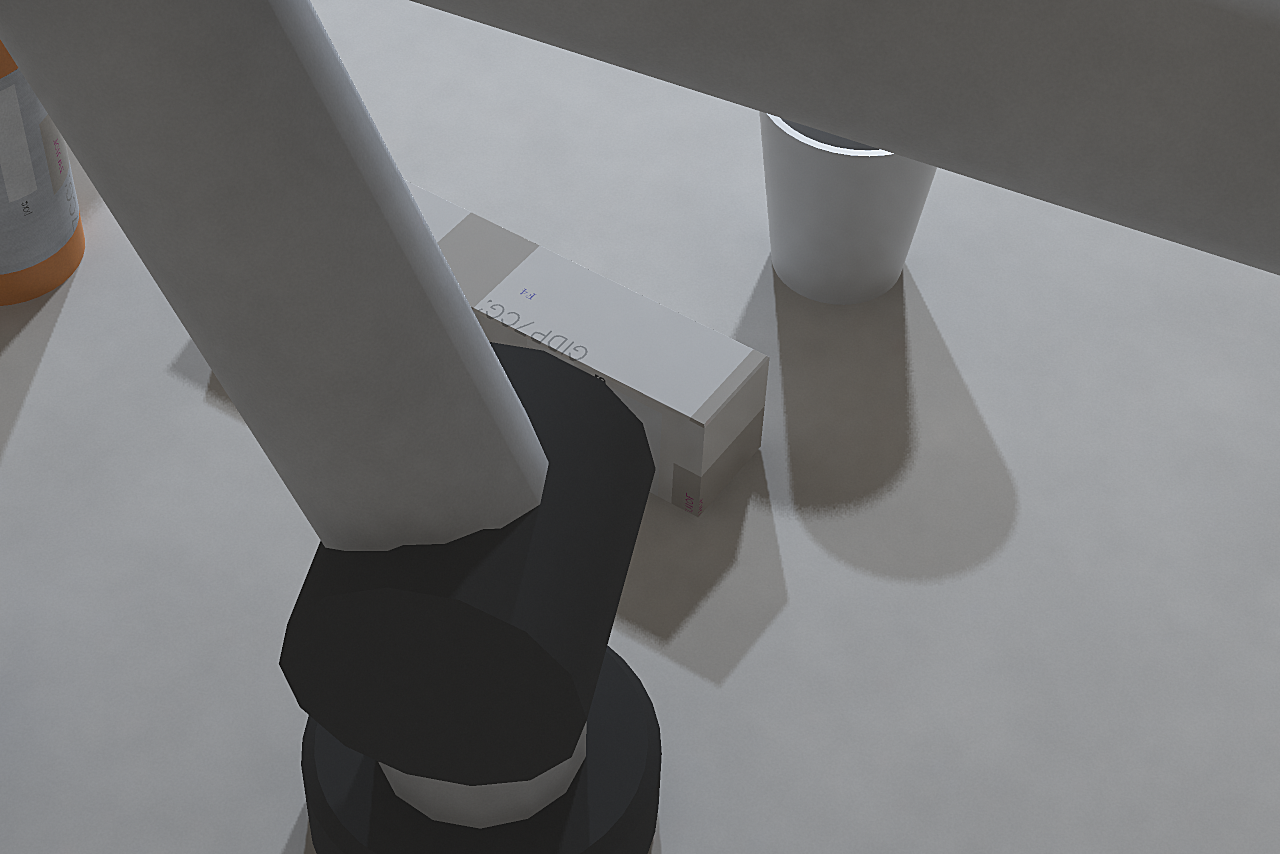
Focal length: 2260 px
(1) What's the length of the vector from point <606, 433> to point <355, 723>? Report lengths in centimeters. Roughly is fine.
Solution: Approximately 10 cm
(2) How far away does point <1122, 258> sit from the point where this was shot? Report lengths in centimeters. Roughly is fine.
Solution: Approximately 84 cm
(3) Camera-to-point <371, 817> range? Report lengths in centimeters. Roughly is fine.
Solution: Approximately 62 cm
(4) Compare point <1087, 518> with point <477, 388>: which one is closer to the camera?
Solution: Point <477, 388>
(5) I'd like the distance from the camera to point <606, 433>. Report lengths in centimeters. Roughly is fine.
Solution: Approximately 58 cm
